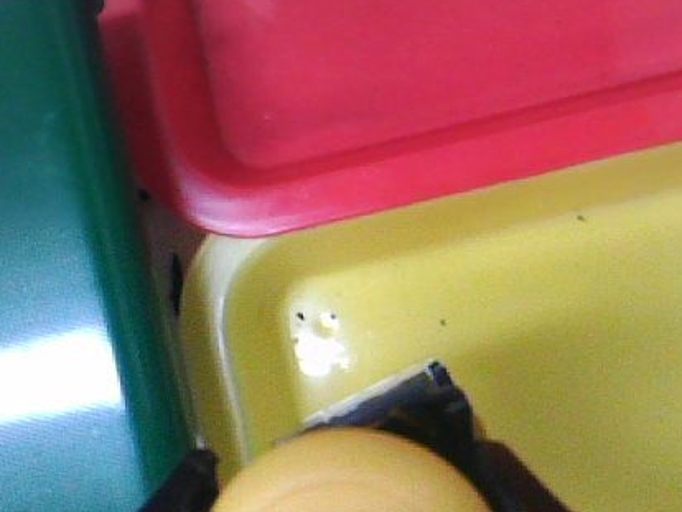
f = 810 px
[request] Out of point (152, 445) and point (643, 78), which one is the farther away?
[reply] Point (643, 78).
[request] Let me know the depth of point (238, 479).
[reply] Approx. 9.6 cm.
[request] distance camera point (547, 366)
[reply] Approx. 24.4 cm.
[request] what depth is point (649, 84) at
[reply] Approx. 23.5 cm.
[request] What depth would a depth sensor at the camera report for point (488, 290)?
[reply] Approx. 24.6 cm.
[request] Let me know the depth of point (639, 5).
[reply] Approx. 25.0 cm.
